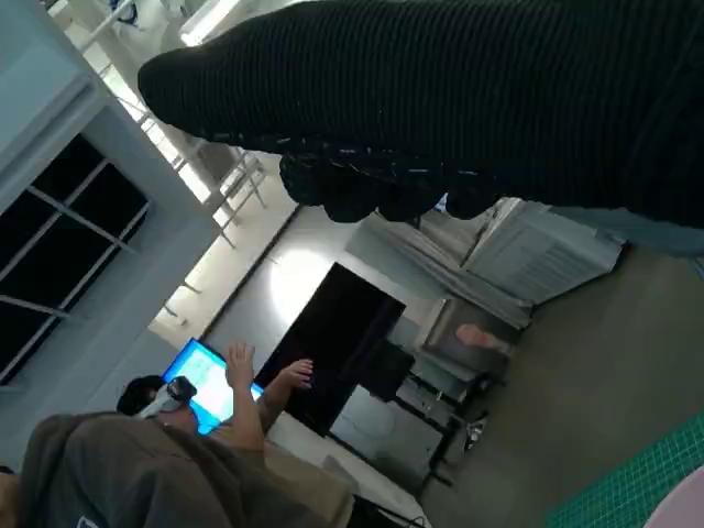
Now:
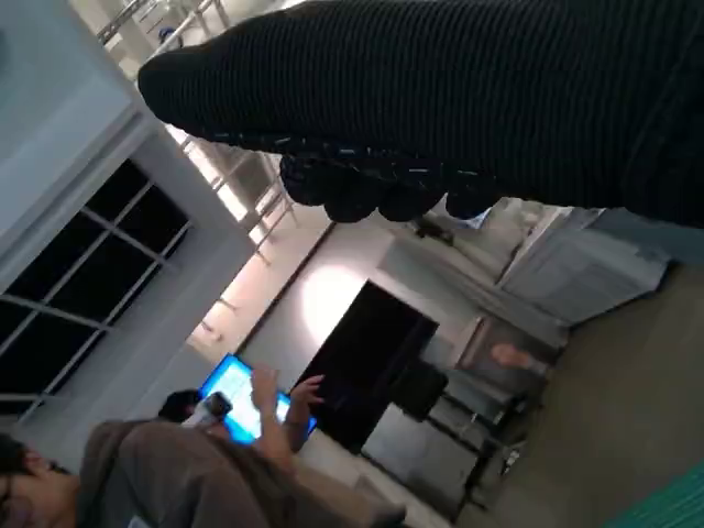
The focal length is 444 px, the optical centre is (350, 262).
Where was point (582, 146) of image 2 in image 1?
on the gripper
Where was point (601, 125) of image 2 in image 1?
on the gripper
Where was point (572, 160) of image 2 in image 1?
on the gripper
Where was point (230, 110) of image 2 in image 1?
on the gripper
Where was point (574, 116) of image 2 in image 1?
on the gripper
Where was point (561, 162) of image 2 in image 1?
on the gripper
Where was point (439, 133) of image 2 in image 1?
on the gripper
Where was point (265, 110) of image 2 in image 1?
on the gripper
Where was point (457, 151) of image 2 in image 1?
on the gripper
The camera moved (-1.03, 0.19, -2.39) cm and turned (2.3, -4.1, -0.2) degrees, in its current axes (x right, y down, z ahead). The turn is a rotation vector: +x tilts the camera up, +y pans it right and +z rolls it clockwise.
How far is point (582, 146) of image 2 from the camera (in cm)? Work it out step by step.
Match in image 1: it moves with the camera, so can't triangulate
Depth ≈ 5.8 cm
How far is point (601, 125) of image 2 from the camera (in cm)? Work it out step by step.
Match in image 1: it moves with the camera, so can't triangulate
Depth ≈ 5.6 cm
